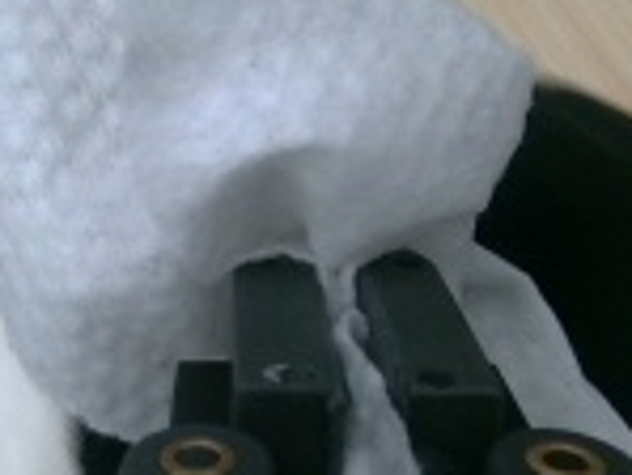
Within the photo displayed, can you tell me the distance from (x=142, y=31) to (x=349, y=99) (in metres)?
0.022

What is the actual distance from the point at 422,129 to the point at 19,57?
0.136 ft

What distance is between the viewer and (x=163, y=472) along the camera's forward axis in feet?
0.223

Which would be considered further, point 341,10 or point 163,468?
point 341,10

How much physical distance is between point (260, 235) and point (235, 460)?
0.109 ft

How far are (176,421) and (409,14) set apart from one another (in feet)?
0.155

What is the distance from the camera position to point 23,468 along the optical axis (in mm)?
121

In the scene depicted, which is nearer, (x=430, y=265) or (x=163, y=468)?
(x=163, y=468)

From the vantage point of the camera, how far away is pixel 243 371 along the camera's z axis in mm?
79

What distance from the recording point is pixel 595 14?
1.039 feet

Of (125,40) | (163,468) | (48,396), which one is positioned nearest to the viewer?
(163,468)

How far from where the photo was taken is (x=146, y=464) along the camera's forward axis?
6.8 cm

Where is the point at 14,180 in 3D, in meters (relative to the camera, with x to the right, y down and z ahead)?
(-0.031, -0.006, 0.091)

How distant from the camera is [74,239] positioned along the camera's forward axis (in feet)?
0.303

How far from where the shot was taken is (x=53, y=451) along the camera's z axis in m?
0.119

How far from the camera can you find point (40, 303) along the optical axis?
9.5cm

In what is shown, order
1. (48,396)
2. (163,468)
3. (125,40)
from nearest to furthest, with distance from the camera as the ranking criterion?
(163,468), (125,40), (48,396)

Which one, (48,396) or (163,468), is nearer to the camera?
(163,468)

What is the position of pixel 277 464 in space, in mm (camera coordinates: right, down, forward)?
(-3, 19, 78)

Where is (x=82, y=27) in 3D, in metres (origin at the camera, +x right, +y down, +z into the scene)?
(-0.023, -0.021, 0.088)

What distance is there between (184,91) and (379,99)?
2.0 centimetres

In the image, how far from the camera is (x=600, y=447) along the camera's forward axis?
74 millimetres
